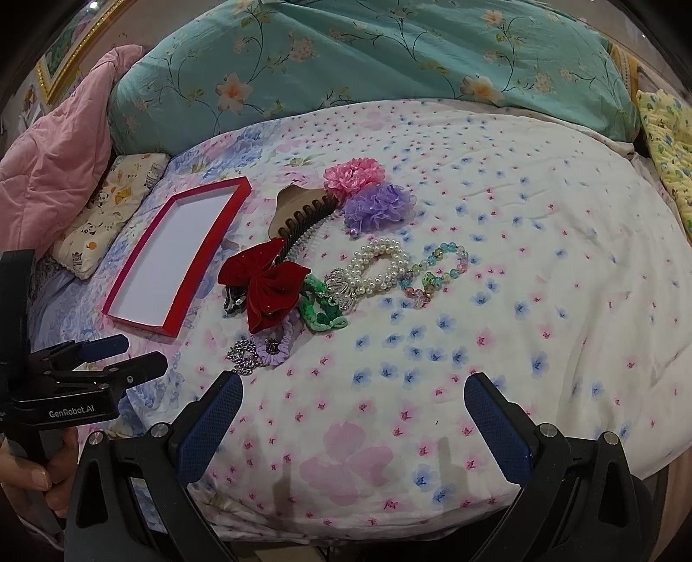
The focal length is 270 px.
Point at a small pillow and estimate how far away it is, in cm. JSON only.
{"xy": [142, 174], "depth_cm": 53.5}
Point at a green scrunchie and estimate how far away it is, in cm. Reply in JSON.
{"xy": [330, 319], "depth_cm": 24.1}
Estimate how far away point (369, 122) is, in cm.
46.4
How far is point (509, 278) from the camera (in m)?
0.210
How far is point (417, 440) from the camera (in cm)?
15.9
